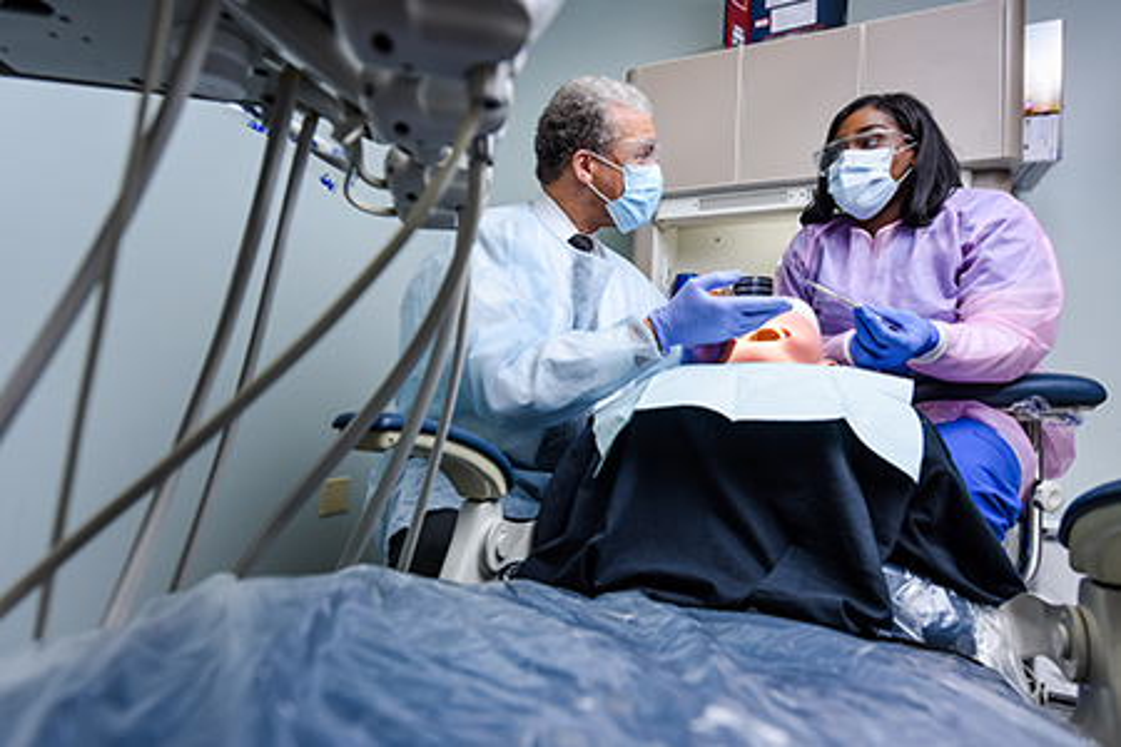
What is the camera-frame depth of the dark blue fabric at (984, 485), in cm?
100.9
